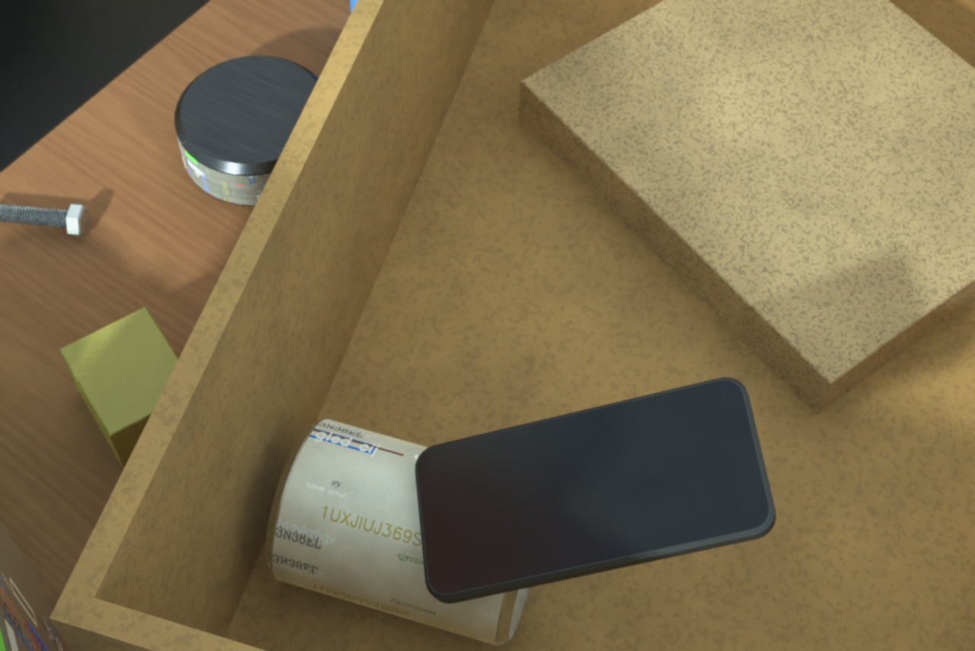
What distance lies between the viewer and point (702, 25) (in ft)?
2.61

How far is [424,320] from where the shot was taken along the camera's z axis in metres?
0.72

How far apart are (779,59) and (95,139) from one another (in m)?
0.39

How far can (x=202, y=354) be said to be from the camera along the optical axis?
0.52 meters

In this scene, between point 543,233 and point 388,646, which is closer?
point 388,646

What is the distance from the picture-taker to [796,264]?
2.320 feet

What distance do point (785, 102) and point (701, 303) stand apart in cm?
12.5

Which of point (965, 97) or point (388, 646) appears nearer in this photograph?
point (388, 646)

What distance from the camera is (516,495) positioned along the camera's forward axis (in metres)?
0.57

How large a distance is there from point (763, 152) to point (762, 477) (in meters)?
0.26

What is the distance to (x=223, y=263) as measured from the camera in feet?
2.44

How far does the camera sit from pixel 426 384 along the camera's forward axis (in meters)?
0.70

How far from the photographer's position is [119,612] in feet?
1.51

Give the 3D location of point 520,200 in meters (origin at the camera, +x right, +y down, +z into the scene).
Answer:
(0.018, -0.068, 0.767)

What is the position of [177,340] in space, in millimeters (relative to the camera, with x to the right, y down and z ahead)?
(-158, 8, 719)

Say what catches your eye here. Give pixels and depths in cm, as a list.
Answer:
- can [240, 123]: 75.2 cm
- block [122, 376]: 66.0 cm

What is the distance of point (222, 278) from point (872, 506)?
0.33m

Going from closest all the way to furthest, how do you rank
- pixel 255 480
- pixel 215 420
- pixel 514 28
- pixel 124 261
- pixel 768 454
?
pixel 215 420
pixel 255 480
pixel 768 454
pixel 124 261
pixel 514 28
